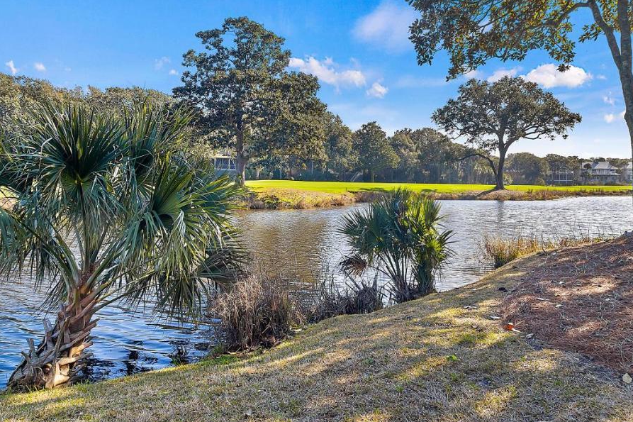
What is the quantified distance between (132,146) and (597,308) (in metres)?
7.08

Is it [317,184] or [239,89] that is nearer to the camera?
[239,89]

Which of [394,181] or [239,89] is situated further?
[394,181]

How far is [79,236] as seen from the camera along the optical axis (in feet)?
17.5

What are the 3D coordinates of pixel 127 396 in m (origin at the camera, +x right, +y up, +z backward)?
(-2.08, -2.04, -4.37)

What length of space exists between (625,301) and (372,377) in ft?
14.5

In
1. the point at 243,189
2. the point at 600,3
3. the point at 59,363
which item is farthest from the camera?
the point at 600,3

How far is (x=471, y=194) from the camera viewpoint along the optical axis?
4913 cm

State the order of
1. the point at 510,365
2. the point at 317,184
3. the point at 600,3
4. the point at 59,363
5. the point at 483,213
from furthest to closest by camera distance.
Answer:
the point at 317,184 → the point at 483,213 → the point at 600,3 → the point at 59,363 → the point at 510,365

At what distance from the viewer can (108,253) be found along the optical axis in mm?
5672

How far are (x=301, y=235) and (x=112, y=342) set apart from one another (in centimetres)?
1207

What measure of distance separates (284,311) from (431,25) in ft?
28.7

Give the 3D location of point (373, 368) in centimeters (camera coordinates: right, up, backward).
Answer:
(64, -177, -449)

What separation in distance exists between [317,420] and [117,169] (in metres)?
4.09

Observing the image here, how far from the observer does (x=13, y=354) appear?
671cm

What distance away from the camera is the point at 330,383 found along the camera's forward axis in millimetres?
4214

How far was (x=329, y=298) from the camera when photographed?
27.6ft

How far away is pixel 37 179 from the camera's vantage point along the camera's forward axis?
4838 millimetres

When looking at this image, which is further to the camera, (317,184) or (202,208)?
(317,184)

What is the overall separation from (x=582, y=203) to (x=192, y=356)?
45.3m

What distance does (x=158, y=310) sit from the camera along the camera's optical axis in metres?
6.35

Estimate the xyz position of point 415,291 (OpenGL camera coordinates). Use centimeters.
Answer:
(239, -194, -955)

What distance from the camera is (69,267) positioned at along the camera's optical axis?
5.51 m
